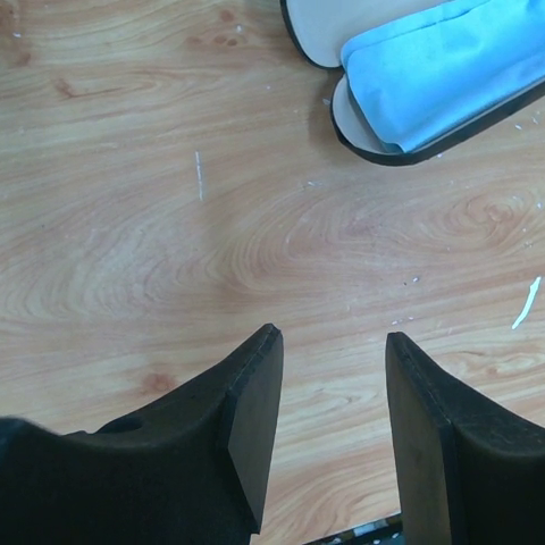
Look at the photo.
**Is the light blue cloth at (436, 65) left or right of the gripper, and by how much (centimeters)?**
It's 4.7 centimeters right.

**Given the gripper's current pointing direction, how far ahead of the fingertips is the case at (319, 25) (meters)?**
It's 0.150 meters.

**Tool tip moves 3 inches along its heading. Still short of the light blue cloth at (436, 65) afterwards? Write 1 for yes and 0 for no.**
1

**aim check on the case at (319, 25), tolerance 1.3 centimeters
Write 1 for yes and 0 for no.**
0

